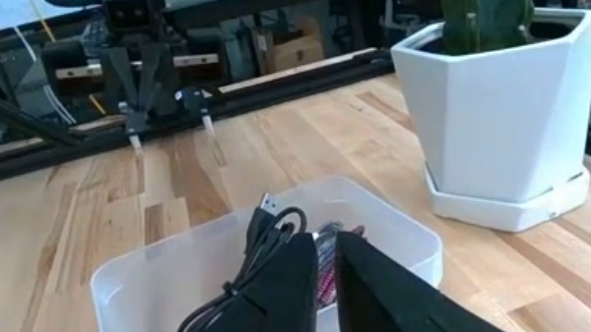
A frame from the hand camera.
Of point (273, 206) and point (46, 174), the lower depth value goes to point (273, 206).
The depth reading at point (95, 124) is 842 mm.
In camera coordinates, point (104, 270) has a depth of 313 mm.
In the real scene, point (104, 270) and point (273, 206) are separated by 119 mm, point to point.
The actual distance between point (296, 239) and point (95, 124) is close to 824 mm.
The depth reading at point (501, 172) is 370 mm.
